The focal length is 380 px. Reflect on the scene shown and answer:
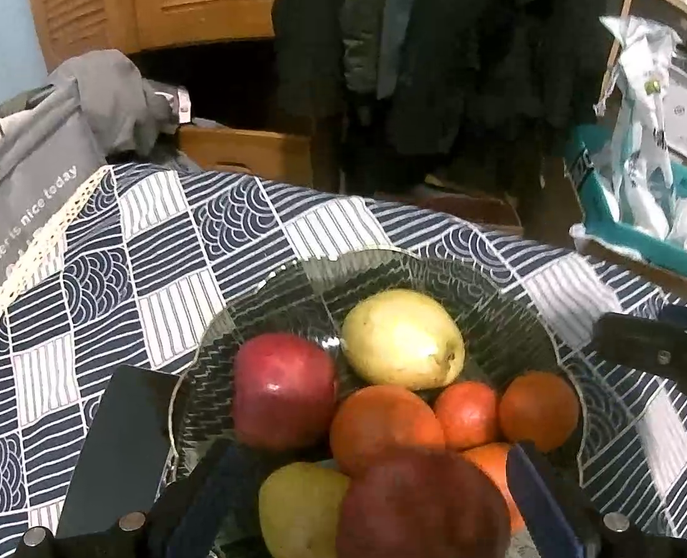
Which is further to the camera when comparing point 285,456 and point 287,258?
point 287,258

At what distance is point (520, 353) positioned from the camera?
233 mm

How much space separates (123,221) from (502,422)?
380mm

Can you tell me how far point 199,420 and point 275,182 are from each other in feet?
0.73

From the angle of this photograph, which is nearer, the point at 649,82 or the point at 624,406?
the point at 624,406

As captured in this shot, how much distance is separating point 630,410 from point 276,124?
76.2cm

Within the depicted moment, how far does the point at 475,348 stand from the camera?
0.863 feet

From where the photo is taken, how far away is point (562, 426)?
17.0cm

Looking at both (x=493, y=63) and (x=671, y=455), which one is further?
(x=493, y=63)

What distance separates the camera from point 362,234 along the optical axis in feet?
1.05

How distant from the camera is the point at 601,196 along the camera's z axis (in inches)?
16.34

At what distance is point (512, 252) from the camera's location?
30.1 cm

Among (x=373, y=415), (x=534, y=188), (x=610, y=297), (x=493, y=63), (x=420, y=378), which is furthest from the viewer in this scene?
(x=534, y=188)

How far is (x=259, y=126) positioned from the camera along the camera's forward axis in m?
0.76

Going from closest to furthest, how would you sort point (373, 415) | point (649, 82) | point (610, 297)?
1. point (373, 415)
2. point (610, 297)
3. point (649, 82)

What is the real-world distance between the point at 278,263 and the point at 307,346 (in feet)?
0.42

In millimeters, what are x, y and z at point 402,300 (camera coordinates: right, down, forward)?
(35, 13, 226)

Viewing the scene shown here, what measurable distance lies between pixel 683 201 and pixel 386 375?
0.56 m

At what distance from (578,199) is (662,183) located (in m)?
0.15

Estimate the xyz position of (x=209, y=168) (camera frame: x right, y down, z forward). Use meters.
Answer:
(-0.303, -0.259, 0.813)

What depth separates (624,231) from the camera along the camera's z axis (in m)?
0.39

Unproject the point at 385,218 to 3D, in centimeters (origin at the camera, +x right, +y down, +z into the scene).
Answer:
(3.6, -5.3, 32.9)

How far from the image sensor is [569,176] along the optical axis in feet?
1.62
